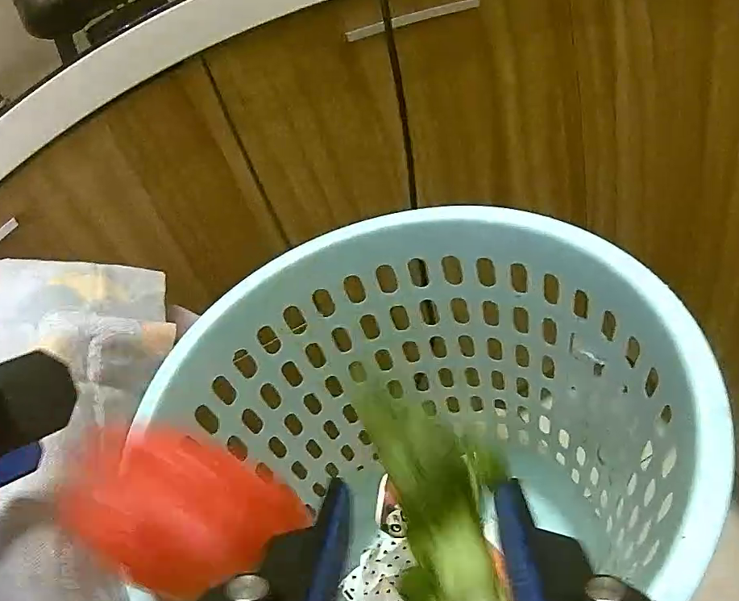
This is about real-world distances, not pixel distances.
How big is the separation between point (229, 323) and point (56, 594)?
0.17 m

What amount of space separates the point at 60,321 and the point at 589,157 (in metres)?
0.62

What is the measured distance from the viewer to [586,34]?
0.49 meters

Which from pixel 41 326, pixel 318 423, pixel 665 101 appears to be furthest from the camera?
pixel 665 101

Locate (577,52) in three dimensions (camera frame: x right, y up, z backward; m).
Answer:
(0.233, 0.305, -0.505)

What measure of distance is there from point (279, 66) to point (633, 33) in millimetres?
397

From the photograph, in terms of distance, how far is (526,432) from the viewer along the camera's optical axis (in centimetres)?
34.7

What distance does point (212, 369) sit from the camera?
26.9 centimetres

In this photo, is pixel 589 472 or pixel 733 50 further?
pixel 733 50

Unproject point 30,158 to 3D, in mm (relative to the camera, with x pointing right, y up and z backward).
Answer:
(-319, 145, -375)

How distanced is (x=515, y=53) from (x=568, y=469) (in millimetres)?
435

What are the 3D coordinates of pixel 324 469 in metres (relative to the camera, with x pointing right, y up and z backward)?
(-0.034, -0.120, -0.341)

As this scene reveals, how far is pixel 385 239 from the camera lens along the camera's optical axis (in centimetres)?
29.0

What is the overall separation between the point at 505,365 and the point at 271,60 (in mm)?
340

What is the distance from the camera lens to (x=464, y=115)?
51.9 cm

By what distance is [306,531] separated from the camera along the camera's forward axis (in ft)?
0.31

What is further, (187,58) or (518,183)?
(518,183)

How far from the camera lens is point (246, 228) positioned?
509 millimetres

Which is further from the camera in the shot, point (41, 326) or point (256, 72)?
point (256, 72)

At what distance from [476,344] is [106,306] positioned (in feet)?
0.78

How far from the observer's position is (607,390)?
0.792 feet

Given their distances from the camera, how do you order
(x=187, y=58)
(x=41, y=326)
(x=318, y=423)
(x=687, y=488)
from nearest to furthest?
(x=687, y=488), (x=41, y=326), (x=318, y=423), (x=187, y=58)

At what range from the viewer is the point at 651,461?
0.622ft
